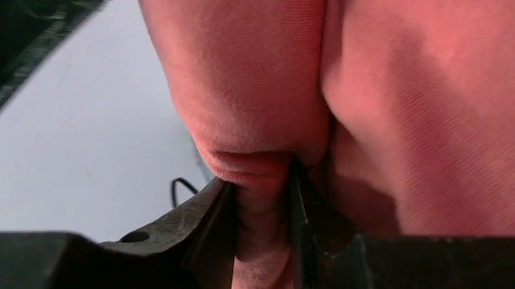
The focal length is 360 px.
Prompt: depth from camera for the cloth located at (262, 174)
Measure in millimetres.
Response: Approximately 115 mm

